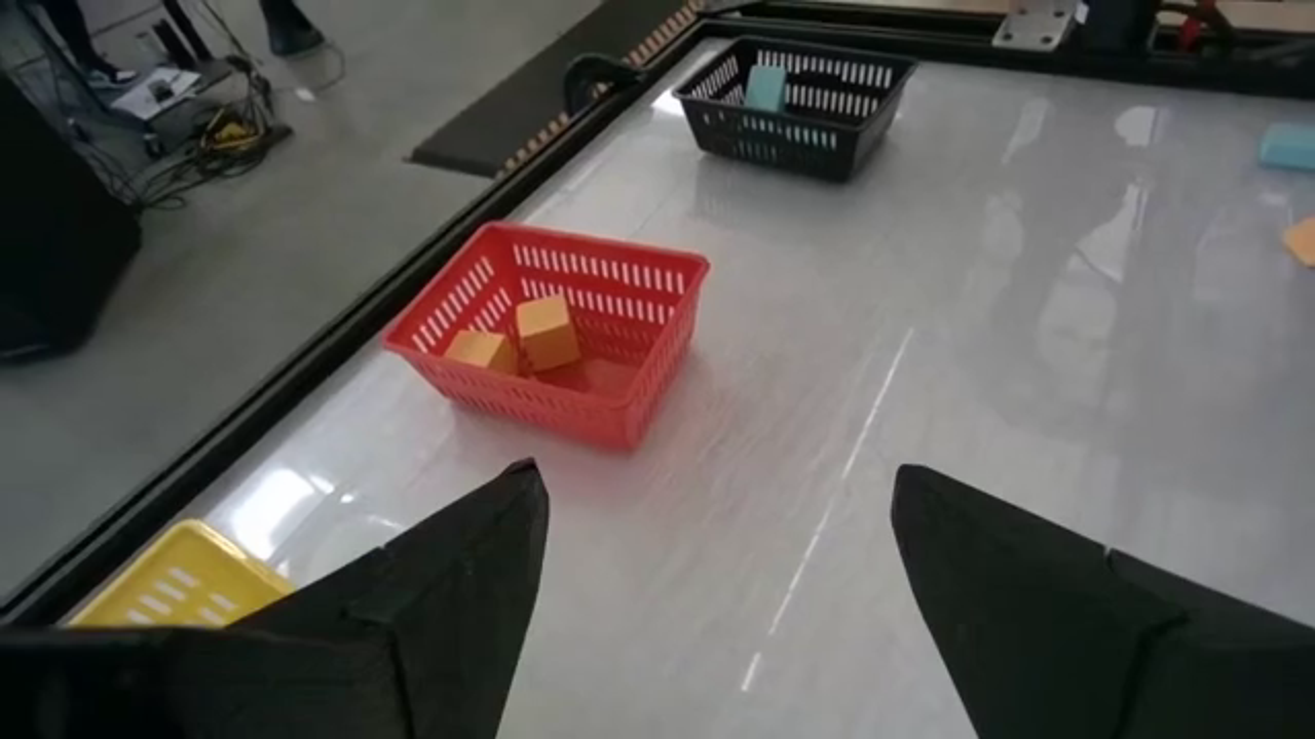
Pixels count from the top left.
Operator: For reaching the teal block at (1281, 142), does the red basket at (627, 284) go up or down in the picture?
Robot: Up
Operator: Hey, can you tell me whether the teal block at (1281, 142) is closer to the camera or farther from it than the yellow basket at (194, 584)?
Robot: Farther
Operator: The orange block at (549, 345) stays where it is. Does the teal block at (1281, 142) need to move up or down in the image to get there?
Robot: Down
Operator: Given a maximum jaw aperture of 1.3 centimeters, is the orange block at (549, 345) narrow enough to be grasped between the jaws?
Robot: No
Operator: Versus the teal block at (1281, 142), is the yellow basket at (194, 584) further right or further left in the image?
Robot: Left
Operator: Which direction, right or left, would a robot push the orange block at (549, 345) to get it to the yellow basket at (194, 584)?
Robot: Left
